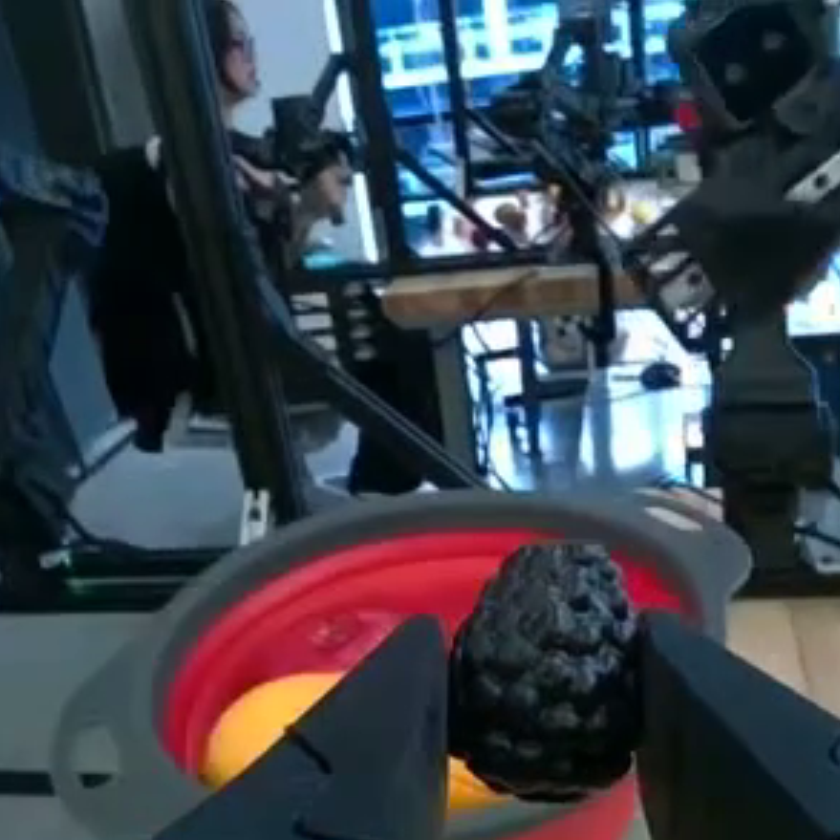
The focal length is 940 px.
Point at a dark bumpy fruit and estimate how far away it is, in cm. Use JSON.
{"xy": [540, 678], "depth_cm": 9.4}
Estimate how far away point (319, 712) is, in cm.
7.9
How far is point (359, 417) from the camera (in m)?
0.690
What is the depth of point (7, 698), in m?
2.215
